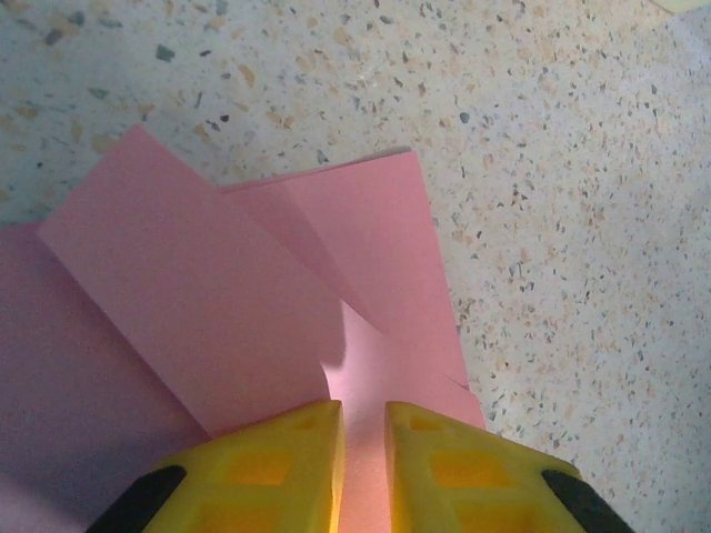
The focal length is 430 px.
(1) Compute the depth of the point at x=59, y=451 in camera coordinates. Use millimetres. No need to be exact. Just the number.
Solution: 68
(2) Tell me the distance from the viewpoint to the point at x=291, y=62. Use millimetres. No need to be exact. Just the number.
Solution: 89
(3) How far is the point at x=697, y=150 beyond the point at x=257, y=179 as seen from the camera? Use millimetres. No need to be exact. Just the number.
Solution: 109
